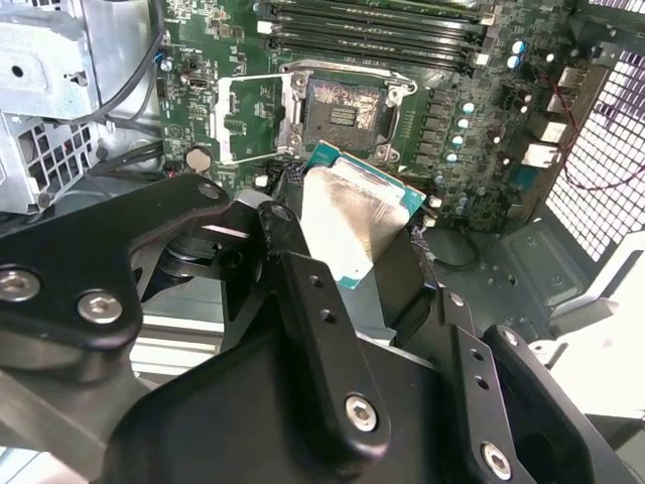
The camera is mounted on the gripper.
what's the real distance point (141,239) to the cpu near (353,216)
roughly 8.3 cm
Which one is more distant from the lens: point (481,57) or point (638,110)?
point (481,57)
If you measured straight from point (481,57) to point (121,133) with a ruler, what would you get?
roughly 29.0 cm
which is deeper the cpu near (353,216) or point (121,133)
point (121,133)
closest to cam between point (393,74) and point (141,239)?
point (141,239)
